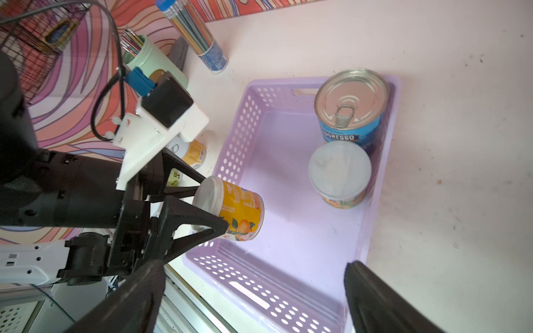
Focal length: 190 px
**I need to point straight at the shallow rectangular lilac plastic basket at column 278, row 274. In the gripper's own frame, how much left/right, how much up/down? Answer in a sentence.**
You'd move 34 millimetres right and 207 millimetres down.

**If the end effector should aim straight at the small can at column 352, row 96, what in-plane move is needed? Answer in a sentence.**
That's 123 millimetres right and 55 millimetres up.

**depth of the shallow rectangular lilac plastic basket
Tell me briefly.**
Approximately 316 millimetres.

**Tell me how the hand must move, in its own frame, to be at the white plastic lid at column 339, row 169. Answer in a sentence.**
Move 106 millimetres right, 25 millimetres down and 156 millimetres forward.

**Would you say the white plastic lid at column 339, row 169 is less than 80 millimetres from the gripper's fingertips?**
No

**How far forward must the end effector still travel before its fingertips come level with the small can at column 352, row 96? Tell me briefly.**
195 millimetres in the pointing direction.

